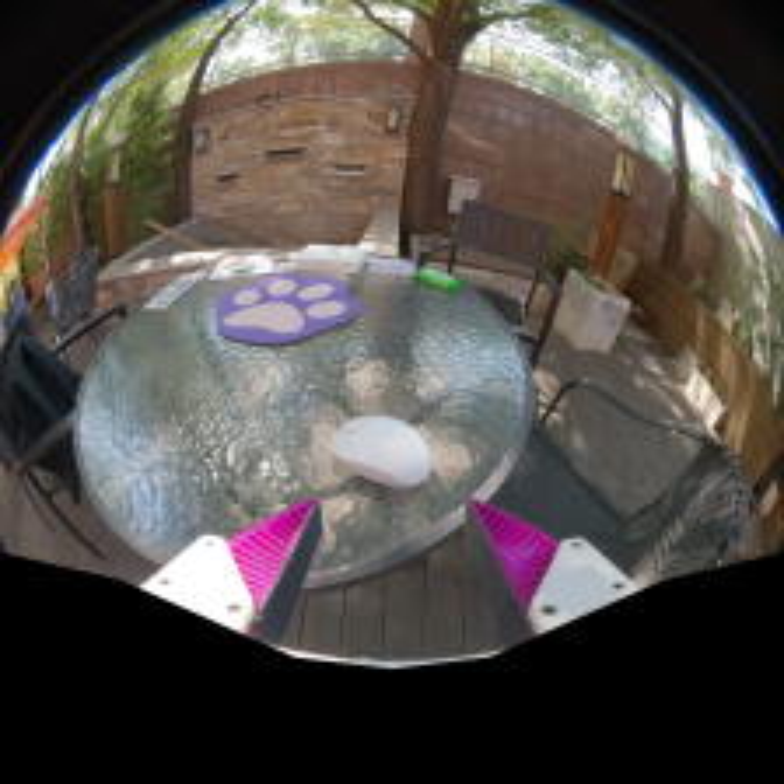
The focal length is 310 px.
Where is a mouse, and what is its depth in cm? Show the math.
Pixel: (386, 449)
Edge pixels: (330, 451), (428, 451)
Size in pixels = 428 − 330 = 98 px
Physical size ≈ 9.0 cm
Distance from the camera = focal length × physical size ÷ size in pixels = 310 × 9.0 ÷ 98 = 28.5 cm
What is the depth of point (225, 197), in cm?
263.2
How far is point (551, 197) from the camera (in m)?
2.748
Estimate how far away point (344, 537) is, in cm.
23.5
